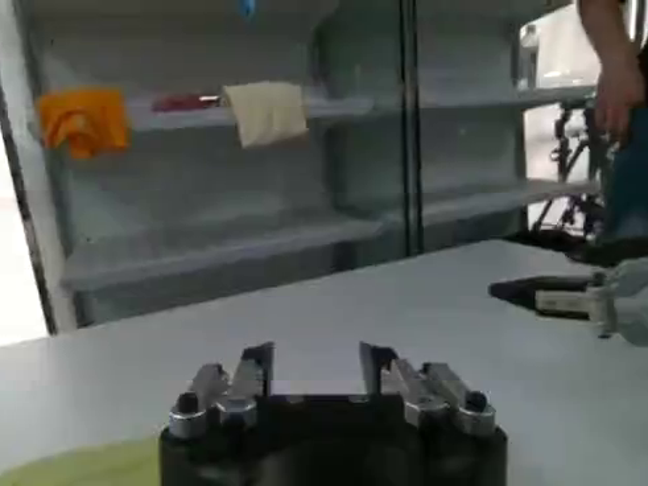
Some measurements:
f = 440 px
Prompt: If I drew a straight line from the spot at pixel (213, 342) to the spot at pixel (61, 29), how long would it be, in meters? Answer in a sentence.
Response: distance from the spot at pixel (213, 342) to the spot at pixel (61, 29) is roughly 1.237 meters

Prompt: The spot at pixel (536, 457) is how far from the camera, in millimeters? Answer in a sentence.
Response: The distance between the lens and the spot at pixel (536, 457) is 290 millimeters.

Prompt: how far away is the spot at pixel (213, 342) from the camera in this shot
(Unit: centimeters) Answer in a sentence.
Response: Measured from the camera, the spot at pixel (213, 342) is 47.9 centimeters away.

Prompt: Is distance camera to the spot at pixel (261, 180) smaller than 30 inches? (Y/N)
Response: N

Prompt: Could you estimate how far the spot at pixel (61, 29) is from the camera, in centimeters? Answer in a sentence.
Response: Measured from the camera, the spot at pixel (61, 29) is 122.6 centimeters away.

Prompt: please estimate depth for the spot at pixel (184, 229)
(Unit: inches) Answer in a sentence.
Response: The spot at pixel (184, 229) sits 55.0 inches from the camera.

